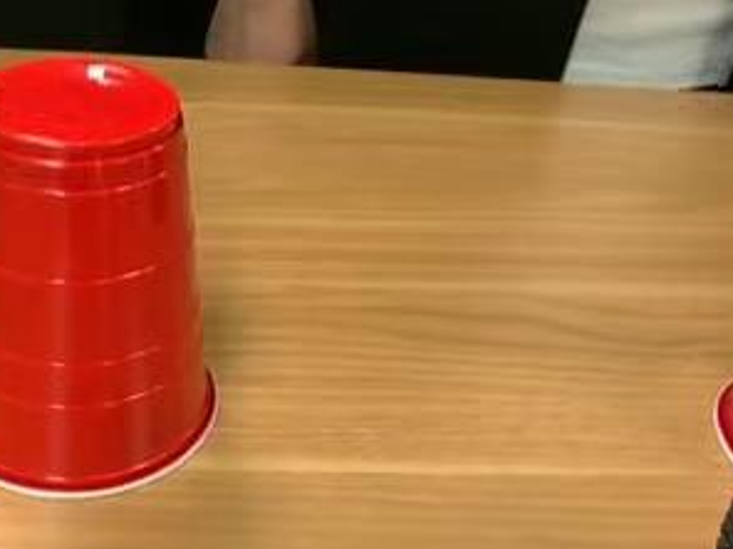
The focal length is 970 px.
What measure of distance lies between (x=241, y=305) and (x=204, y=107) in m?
0.192

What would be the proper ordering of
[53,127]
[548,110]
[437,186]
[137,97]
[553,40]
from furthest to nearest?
[553,40]
[548,110]
[437,186]
[137,97]
[53,127]

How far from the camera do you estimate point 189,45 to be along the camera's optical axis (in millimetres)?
651

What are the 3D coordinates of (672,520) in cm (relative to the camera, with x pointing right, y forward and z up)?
(9.8, 33.2, -8.0)

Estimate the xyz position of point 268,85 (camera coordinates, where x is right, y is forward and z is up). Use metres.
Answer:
(-0.060, 0.587, 0.116)

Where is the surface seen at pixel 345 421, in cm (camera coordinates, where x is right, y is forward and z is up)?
(-0.8, 34.6, -5.2)

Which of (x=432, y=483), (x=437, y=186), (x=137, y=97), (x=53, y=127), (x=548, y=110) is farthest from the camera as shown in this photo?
(x=548, y=110)

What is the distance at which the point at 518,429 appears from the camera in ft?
1.175

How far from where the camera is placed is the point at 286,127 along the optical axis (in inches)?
21.21

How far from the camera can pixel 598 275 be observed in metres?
0.456

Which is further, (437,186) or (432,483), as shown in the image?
(437,186)

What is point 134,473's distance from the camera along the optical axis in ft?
0.995

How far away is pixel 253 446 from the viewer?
12.91 inches

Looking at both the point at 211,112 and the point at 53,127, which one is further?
the point at 211,112

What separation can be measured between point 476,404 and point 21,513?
0.166 m

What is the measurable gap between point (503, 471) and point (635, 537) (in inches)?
1.78

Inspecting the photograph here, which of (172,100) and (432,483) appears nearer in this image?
(172,100)

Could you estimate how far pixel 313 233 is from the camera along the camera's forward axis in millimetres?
450

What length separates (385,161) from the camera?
520 millimetres

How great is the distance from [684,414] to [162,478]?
198 millimetres

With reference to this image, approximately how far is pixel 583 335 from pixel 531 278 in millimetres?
42

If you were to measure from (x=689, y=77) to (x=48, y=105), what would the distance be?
1.830ft

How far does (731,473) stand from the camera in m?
0.357
